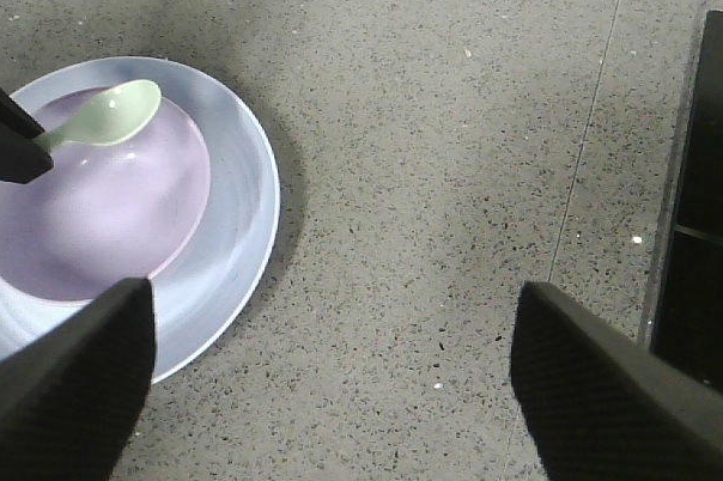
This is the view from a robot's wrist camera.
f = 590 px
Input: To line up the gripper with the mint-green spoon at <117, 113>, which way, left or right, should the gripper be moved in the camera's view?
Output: left
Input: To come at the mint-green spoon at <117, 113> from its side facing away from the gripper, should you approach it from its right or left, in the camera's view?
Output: left
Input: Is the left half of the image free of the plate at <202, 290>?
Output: no
